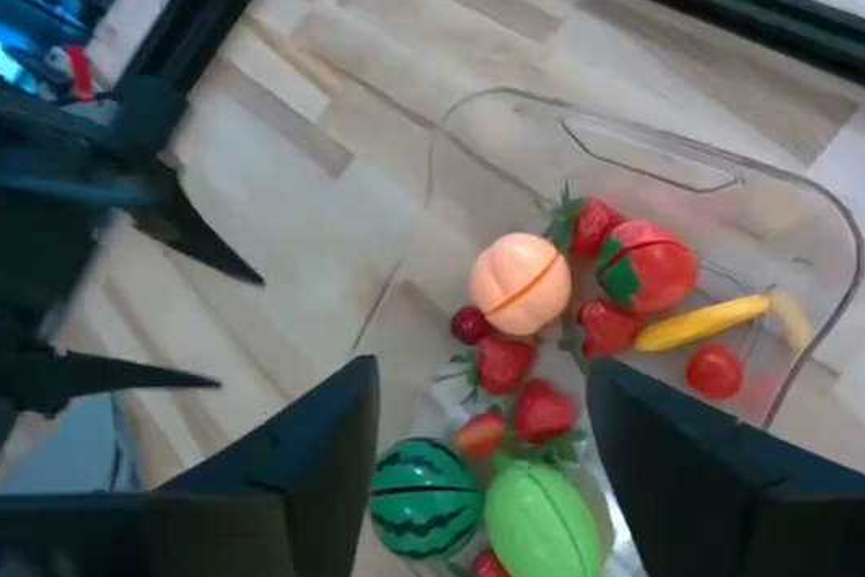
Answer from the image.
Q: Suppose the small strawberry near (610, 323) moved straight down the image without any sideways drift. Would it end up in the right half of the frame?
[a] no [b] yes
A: b
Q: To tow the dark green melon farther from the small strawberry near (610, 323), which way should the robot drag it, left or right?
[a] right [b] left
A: b
